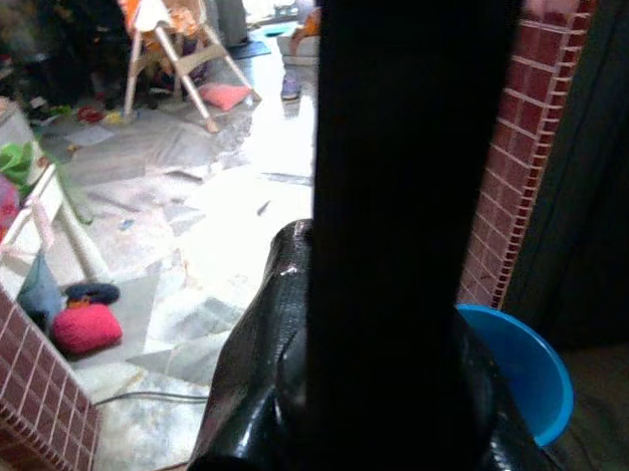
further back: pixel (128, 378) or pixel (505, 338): Pixel (128, 378).
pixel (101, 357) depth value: 41.7 in.
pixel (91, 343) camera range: 41.5 in.
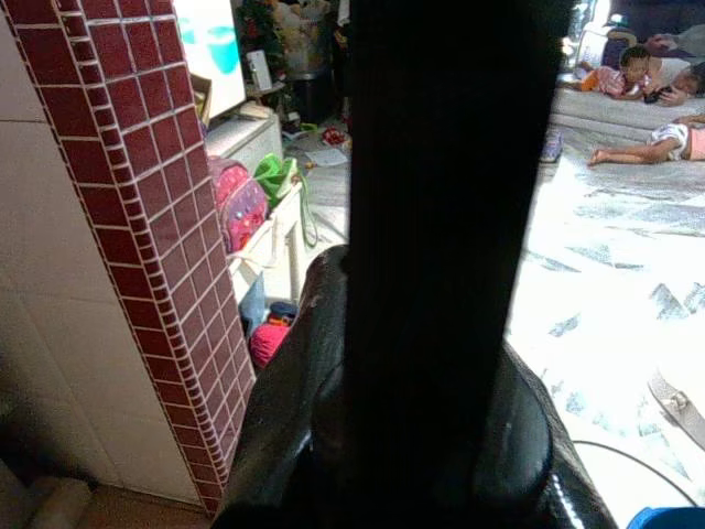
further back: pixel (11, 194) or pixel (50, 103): Pixel (11, 194).
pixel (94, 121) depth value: 17.5 in.
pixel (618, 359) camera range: 43.8 in.
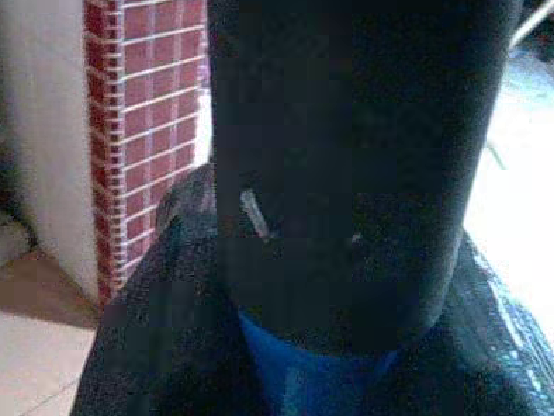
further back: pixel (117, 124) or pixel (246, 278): Pixel (117, 124).
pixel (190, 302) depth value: 2.4 in.
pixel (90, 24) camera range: 29.0 in.
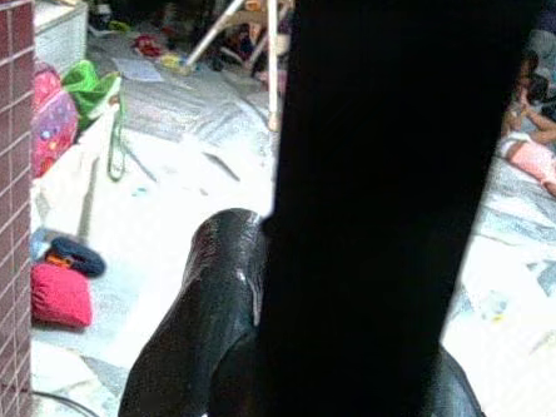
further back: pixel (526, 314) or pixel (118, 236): Pixel (526, 314).
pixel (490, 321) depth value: 57.5 in.
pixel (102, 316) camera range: 43.0 in.
